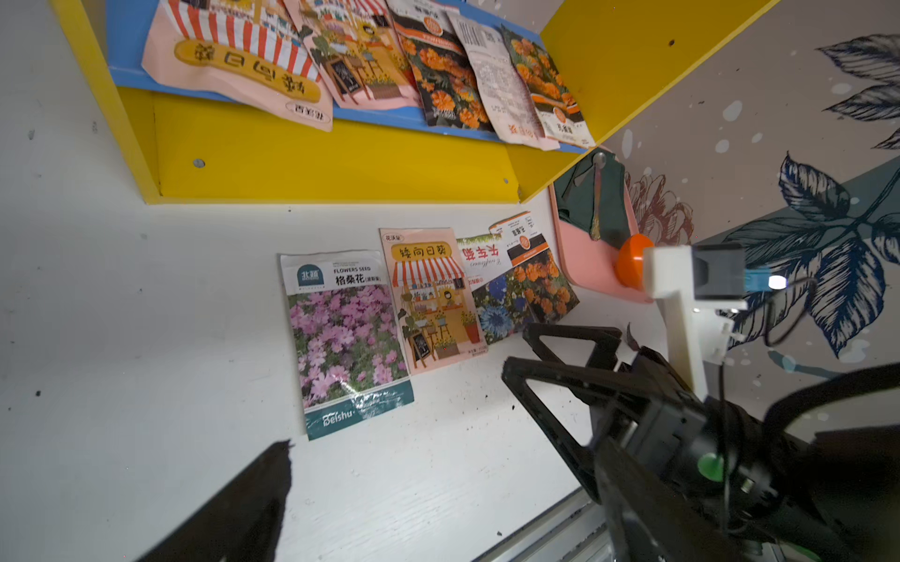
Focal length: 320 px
- Determine the lateral and vertical displacement of the end effector required to align it with the striped-awning seed bag at (226, 48) in the tool frame.
[A] right by 0.149 m; up by 0.120 m
[B] right by 0.149 m; down by 0.120 m
[C] left by 0.149 m; up by 0.120 m
[D] left by 0.149 m; down by 0.120 m
- C
- I need the approach-axis distance from the fingertips to the striped-awning seed bag at (226, 48).
[A] 0.196 m
[B] 0.280 m
- A
